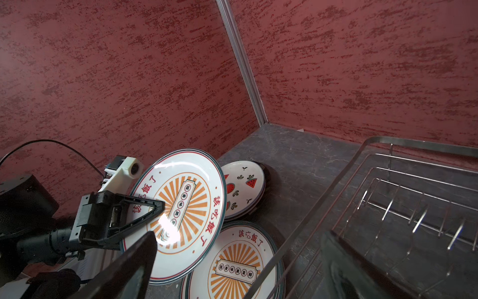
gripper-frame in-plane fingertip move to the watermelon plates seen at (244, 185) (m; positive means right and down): [0.028, 0.226]
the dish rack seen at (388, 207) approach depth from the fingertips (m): 0.169
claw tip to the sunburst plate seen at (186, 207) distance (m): 0.179
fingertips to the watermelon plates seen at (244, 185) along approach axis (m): 0.322
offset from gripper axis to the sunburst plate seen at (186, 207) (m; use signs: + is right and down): [-0.073, 0.104]
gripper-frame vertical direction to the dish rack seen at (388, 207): down
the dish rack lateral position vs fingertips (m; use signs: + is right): 0.290
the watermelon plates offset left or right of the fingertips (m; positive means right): 0.028
